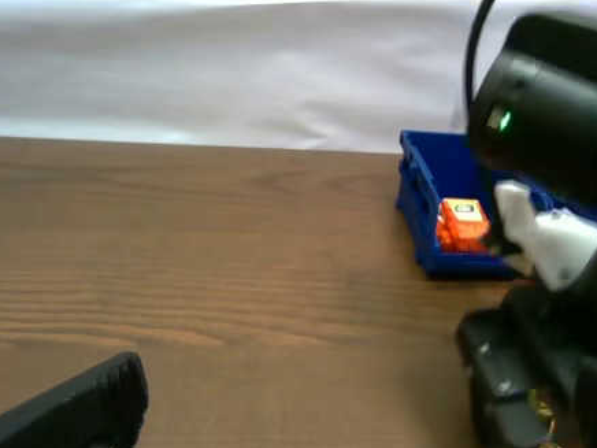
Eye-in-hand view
> Relative to the gripper, is the blue plastic three-compartment tray seen at (449, 178) on the left?
No.
> Along the approach direction, how far is the blue plastic three-compartment tray seen at (449, 178) past the fingertips?
16.3 inches.
